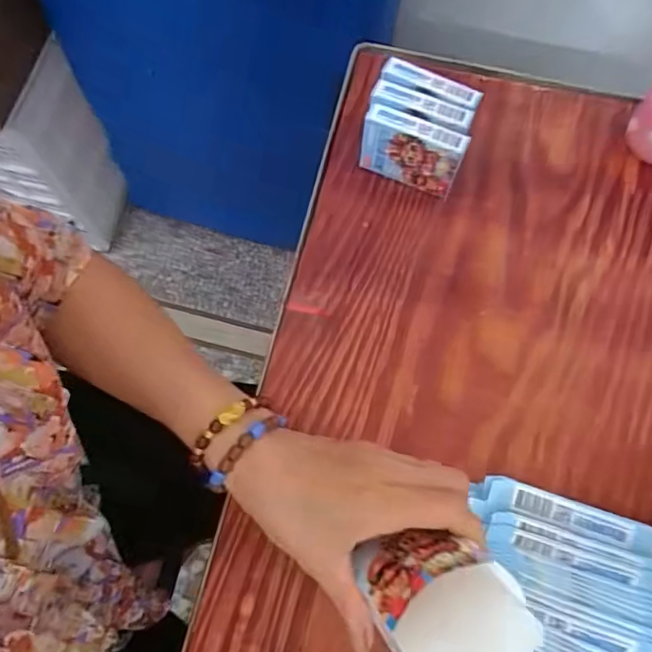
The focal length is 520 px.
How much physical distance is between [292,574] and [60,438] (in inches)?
7.86

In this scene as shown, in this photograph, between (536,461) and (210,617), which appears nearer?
(210,617)

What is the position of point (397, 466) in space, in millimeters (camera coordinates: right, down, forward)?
(41, 80, 295)

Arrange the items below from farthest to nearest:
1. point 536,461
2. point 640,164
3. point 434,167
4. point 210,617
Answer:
1. point 640,164
2. point 434,167
3. point 536,461
4. point 210,617

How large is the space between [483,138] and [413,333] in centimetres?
23.4

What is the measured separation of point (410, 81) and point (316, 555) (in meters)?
0.406

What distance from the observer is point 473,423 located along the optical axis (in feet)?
1.428

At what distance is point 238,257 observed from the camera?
1.194m

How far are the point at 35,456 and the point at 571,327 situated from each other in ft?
1.367

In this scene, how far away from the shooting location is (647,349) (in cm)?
45.3

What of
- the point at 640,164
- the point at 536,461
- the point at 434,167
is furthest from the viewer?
the point at 640,164

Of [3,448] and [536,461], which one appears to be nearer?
[3,448]

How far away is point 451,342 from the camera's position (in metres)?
0.452

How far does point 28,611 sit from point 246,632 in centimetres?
14.6

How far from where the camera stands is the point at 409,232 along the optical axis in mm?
497

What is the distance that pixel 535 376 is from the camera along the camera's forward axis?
0.444m

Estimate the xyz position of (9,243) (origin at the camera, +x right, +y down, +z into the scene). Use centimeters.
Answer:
(-18.2, -4.8, 30.0)

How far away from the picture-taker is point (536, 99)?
1.799 ft

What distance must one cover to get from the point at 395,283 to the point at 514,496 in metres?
0.204

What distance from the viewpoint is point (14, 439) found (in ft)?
0.833

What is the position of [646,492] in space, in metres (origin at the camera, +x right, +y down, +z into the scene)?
(0.255, 0.132, 0.413)

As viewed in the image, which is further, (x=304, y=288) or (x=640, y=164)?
(x=640, y=164)

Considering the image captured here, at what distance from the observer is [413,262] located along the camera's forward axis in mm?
480
